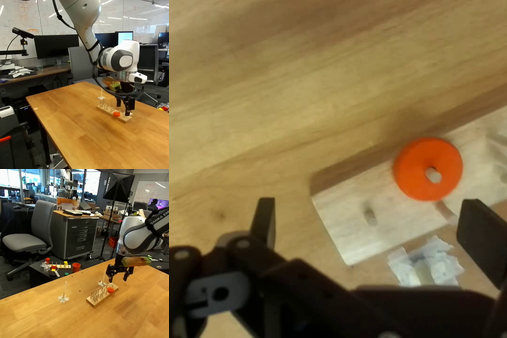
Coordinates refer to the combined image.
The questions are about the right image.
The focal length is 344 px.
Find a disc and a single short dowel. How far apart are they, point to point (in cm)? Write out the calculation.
Disc: pixel (424, 188), depth: about 19.5 cm
Single short dowel: pixel (370, 217), depth: about 20.9 cm
Difference in the image plane: about 3.4 cm
Depth difference = 20.9 - 19.5 = 1.4 cm
Straight-line distance = sqrt(difference in the image plane^2 + depth difference^2) = sqrt(3.4^2 + 1.4^2) = 3.7 cm
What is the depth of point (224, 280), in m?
0.112
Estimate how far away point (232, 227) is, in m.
0.224
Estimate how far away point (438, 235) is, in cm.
22.5
